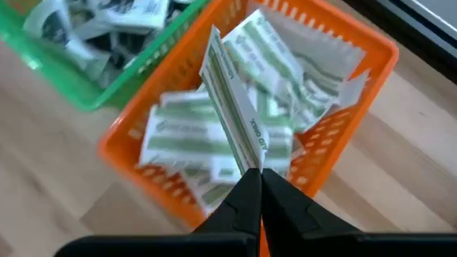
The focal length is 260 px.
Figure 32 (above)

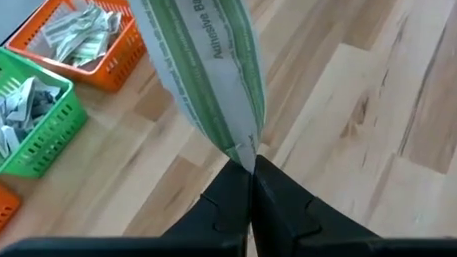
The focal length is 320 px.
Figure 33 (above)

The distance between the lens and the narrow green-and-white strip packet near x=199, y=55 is 9.0 cm.
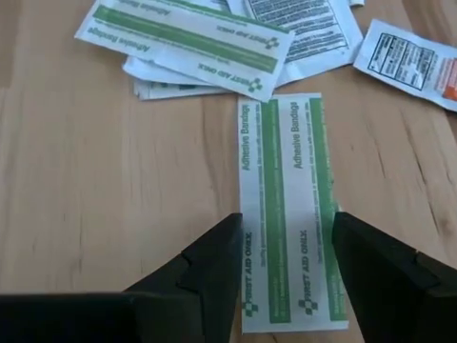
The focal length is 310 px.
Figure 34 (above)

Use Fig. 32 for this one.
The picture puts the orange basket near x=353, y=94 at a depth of 15.8 cm.
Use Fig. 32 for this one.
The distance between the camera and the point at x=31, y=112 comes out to 20.7 cm.
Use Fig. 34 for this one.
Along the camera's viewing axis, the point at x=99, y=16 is 11.5 cm out.
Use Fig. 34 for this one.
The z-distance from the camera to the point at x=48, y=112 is 10.8 cm.
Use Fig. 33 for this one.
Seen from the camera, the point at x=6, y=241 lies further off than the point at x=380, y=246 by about 28.5 cm.
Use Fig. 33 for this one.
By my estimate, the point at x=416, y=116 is 29.7 cm from the camera.
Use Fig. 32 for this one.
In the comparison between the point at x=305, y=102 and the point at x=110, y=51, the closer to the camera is the point at x=305, y=102.
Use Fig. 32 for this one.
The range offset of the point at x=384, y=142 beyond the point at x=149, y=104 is 3.8 cm.
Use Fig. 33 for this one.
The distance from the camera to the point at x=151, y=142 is 34.2 cm.
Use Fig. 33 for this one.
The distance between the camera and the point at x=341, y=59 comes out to 34.4 cm.
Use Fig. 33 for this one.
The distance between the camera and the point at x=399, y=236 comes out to 25.4 cm.
